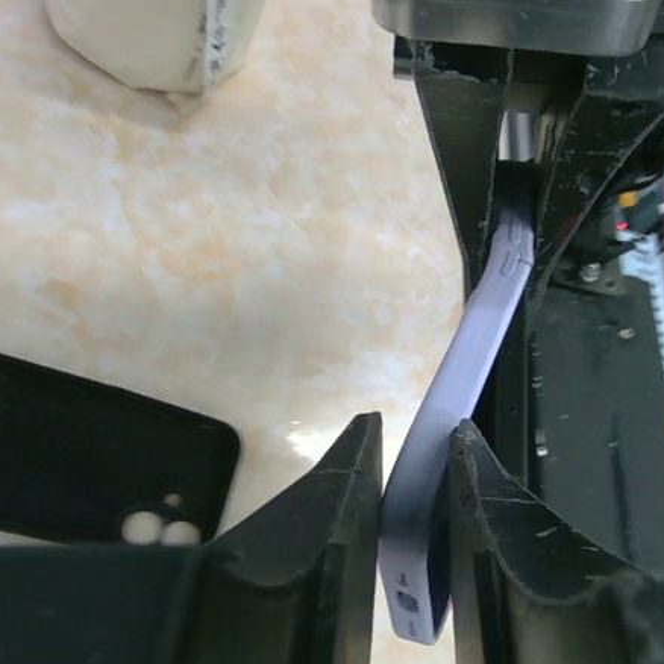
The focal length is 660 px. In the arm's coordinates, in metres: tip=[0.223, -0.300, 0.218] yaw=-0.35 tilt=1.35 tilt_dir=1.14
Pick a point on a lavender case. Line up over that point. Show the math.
Lavender case: at (470, 352)
Going straight down, the gripper lands at: (409, 436)
Error right in the picture ~ 0.014 m
Error up in the picture ~ 0.022 m
Picture right, in the arm's axes = (cos(yaw), sin(yaw)) = (cos(-0.35), sin(-0.35)) = (0.939, -0.343)
Picture up, in the arm's axes = (-sin(yaw), cos(yaw)) = (0.343, 0.939)
Move = error right * picture right + error up * picture up = 0.014 * (0.939, -0.343) + 0.022 * (0.343, 0.939) = (0.021, 0.016) m
Goal = tip + move = (0.223, -0.300) + (0.021, 0.016) = (0.244, -0.284) m
Distance to move = sqrt(0.021**2 + 0.016**2) = 0.026 m
Lined up to begin with (within 0.02 m)? 0.026 >= 0.02, so no
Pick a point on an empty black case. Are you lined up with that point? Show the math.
Empty black case: at (44, 466)
Going straight down, the gripper lands at: (409, 436)
Error right in the picture ~ -0.105 m
Error up in the picture ~ 0.038 m (as if seen from straight overhead; perspective puts the point's pixel below the landing spot)
Picture right, in the arm's axes = (cos(yaw), sin(yaw)) = (cos(-0.35), sin(-0.35)) = (0.939, -0.343)
Picture up, in the arm's axes = (-sin(yaw), cos(yaw)) = (0.343, 0.939)
Move = error right * picture right + error up * picture up = -0.105 * (0.939, -0.343) + 0.038 * (0.343, 0.939) = (-0.086, 0.072) m
Goal = tip + move = (0.223, -0.300) + (-0.086, 0.072) = (0.137, -0.228) m
Distance to move = sqrt((-0.086)**2 + 0.072**2) = 0.112 m
Lined up (within 0.02 m)? 0.112 >= 0.02, so no
